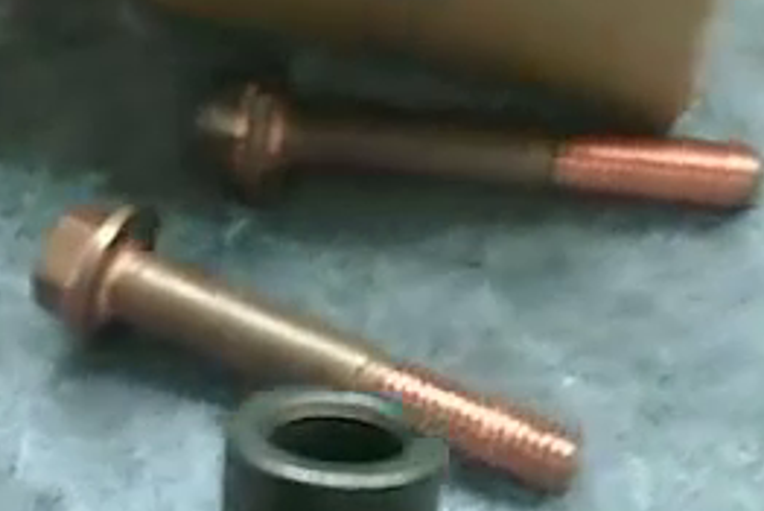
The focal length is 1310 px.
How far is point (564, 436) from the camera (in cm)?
16.7
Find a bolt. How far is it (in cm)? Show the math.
Pixel: (255, 132)
Edge pixels: (195, 133), (751, 199)
Span in the image = √((751 − 195)² + (199 − 133)²) = 560 px
Actual span ≈ 7.5 cm
Distance = focal length × actual span ÷ span in the image = 1310 × 7.5 ÷ 560 = 17.5 cm
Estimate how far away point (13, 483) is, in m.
0.178
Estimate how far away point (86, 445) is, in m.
0.179
